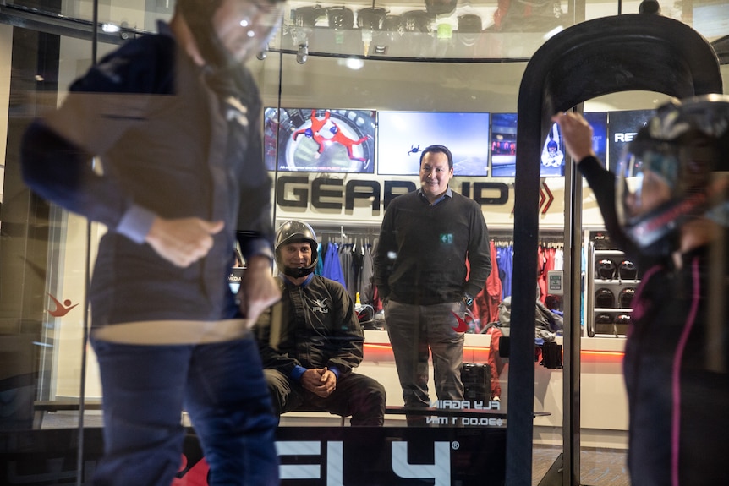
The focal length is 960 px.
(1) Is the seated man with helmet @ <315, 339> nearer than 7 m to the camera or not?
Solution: yes
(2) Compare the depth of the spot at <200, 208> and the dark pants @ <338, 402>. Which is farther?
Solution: the dark pants @ <338, 402>
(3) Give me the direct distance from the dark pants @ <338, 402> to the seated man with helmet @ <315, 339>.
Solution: 0.4 m
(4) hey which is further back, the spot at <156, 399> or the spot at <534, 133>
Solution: the spot at <534, 133>
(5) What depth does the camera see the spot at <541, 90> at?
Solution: 3.6 m
